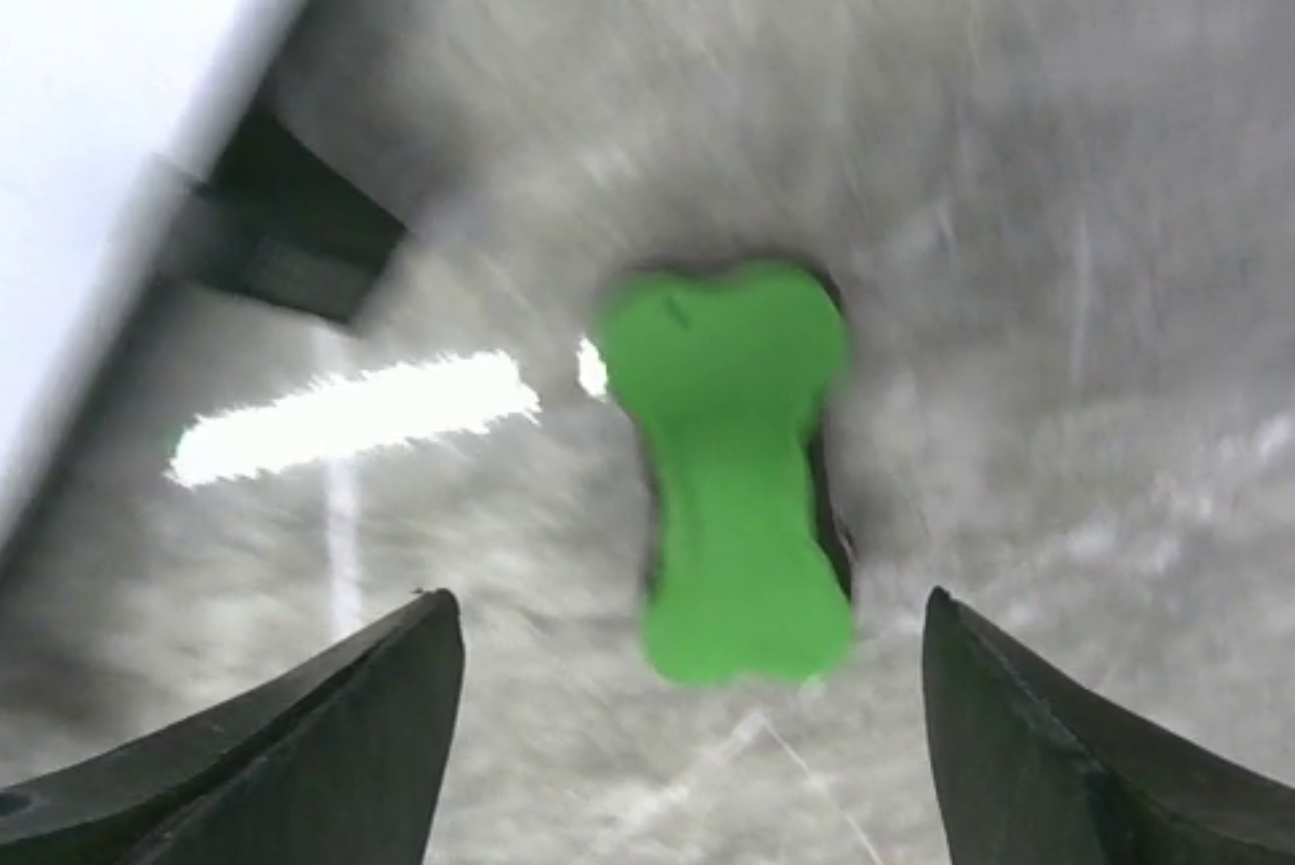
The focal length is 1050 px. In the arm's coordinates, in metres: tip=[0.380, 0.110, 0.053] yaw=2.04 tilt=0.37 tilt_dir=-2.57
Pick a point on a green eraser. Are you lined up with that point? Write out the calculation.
Green eraser: pixel (729, 363)
Spot straight below the gripper: (697, 536)
Gap right in the picture ≈ 0.005 m
Gap up in the picture ≈ 0.030 m
Picture right, in the arm's axes = (cos(yaw), sin(yaw)) = (cos(2.04), sin(2.04)) = (-0.452, 0.892)
Picture up, in the arm's axes = (-sin(yaw), cos(yaw)) = (-0.892, -0.452)
Move = gap right × picture right + gap up × picture up = 0.005 × (-0.452, 0.892) + 0.030 × (-0.892, -0.452) = (-0.029, -0.009) m
Target = tip + move = (0.380, 0.110) + (-0.029, -0.009) = (0.351, 0.101) m
Distance to move = √((-0.029)² + (-0.009)²) = 0.030 m
Lined up (within 0.02 m)? 0.030 ≥ 0.02, so no
